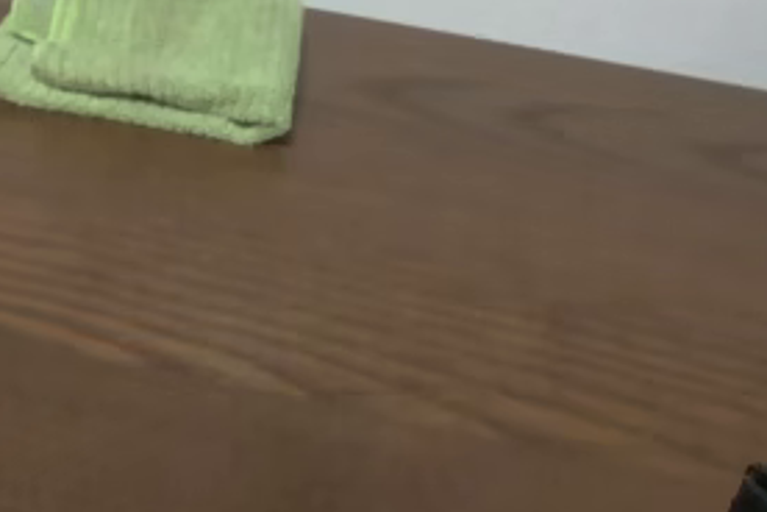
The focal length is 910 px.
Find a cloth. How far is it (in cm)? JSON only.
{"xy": [159, 45], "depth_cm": 48.2}
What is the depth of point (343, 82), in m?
0.537
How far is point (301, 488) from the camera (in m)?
0.294
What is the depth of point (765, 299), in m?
0.409
